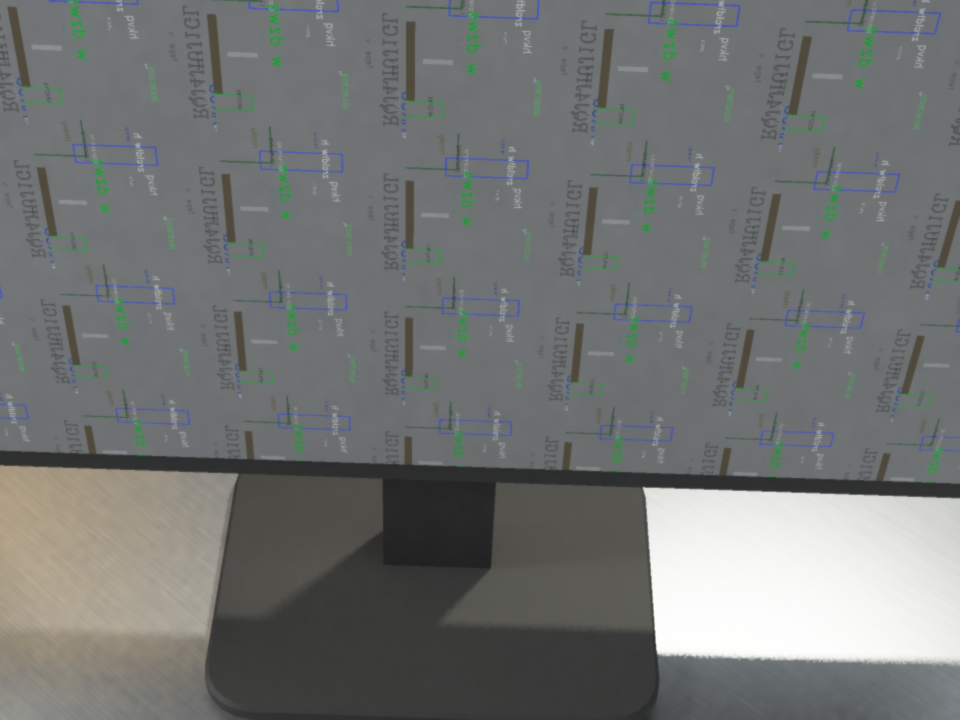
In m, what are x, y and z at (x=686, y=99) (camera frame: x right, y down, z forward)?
(0.080, -0.101, 0.651)

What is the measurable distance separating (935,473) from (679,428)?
12.6 cm

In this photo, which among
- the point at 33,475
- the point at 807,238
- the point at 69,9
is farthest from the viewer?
the point at 33,475

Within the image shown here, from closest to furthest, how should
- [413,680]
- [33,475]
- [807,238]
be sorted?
[807,238] < [413,680] < [33,475]

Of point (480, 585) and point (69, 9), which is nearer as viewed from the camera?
point (69, 9)

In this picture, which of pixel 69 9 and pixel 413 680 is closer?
pixel 69 9

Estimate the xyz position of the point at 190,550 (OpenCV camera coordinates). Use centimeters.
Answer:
(-15.1, 9.9, 87.7)

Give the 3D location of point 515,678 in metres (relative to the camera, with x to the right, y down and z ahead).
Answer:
(0.017, 0.153, 0.813)

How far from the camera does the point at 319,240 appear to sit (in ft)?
2.30

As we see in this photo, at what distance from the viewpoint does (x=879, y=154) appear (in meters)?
0.67

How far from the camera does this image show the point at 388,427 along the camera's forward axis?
778 mm

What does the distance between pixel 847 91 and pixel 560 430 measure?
215 mm

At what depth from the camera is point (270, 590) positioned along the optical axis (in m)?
0.85

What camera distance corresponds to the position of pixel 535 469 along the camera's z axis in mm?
796

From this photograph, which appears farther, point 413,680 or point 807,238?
point 413,680

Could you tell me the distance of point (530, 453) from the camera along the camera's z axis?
788 millimetres

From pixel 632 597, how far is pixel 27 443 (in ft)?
1.00

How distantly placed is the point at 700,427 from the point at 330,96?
241 millimetres

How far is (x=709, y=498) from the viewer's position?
915 millimetres

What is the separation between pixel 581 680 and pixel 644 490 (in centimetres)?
14.0

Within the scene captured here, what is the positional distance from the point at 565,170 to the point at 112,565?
34.6 cm

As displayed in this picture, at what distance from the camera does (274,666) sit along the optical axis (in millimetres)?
813

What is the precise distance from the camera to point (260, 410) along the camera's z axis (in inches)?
30.38
